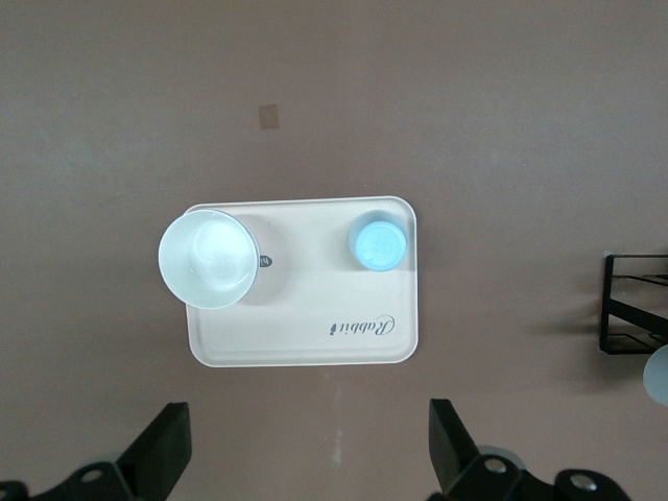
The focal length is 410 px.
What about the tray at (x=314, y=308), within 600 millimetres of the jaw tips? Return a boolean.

true

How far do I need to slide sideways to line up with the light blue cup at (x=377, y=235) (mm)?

Roughly 53 millimetres right.

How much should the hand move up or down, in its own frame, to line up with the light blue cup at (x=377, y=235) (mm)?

You'd move 59 millimetres up.

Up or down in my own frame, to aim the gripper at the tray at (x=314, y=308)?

Move down.

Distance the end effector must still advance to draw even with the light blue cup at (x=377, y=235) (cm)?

28.2 centimetres.

